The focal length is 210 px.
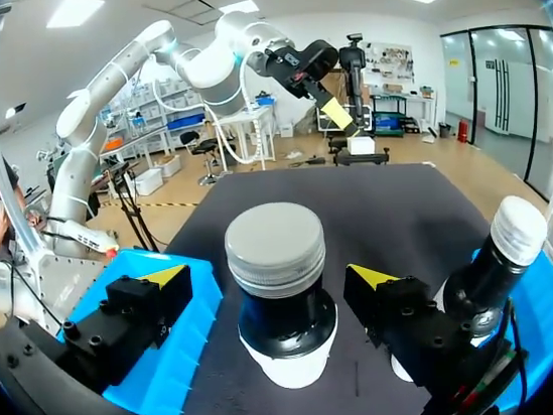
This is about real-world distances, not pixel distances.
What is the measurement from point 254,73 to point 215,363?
4417 mm

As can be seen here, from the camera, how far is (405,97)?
3.223 metres

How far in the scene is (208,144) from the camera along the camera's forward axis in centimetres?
242.7

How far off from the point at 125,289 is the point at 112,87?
2.084 ft

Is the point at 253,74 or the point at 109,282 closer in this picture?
the point at 109,282

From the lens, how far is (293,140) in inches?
141.71

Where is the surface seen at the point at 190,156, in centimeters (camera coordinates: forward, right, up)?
(355.5, -154.8, 90.3)

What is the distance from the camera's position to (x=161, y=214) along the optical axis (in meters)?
2.007

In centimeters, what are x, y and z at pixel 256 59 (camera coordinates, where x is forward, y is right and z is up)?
(31.2, -3.6, 26.2)

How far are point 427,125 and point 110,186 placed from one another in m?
5.933

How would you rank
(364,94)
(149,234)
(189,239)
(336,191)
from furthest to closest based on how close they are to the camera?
(364,94), (149,234), (336,191), (189,239)

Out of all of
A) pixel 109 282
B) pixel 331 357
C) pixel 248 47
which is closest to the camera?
pixel 331 357

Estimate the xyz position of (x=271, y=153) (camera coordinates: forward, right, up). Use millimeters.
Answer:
(2971, -72, 766)

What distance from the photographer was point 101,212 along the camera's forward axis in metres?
2.302

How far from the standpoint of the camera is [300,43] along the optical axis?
3.173 m

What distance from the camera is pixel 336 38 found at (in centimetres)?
302.2

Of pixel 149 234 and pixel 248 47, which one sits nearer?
pixel 248 47

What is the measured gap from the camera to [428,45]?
2644mm

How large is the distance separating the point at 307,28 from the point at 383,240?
14.349ft

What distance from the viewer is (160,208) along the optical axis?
212.6 centimetres

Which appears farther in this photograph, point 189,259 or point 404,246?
point 404,246

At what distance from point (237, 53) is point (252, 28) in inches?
2.45

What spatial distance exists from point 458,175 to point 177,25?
15.769ft
